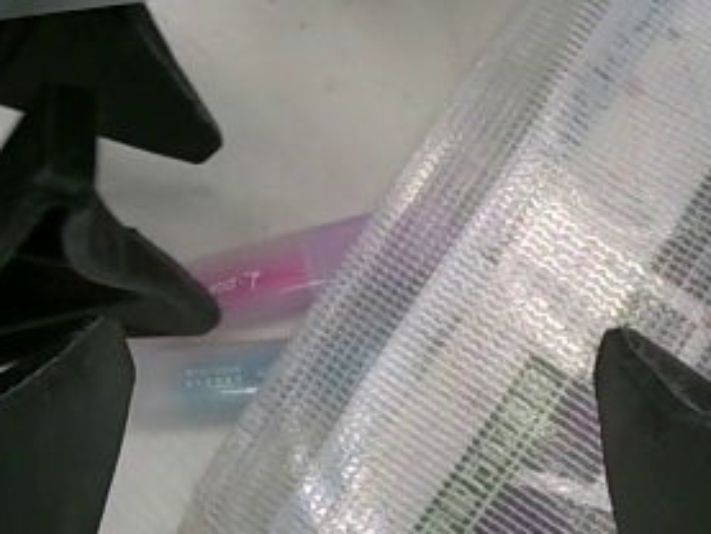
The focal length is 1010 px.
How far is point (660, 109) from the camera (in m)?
0.294
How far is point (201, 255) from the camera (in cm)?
31.4
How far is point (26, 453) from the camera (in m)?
0.110
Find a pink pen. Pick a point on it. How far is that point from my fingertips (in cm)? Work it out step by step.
Where the fingertips would meet: pixel (361, 353), depth ≈ 14.9 cm
Pink pen: pixel (263, 283), depth ≈ 29.6 cm
Ahead = object depth - fingertip depth = 29.6 - 14.9 = 14.7 cm
Right of the fingertips ≈ -3.5 cm
Down from the fingertips ≈ -0.4 cm
Straight-line distance = √(ahead² + right² + down²) = √(14.7² + (-3.5)² + (-0.4)²) = 15.1 cm
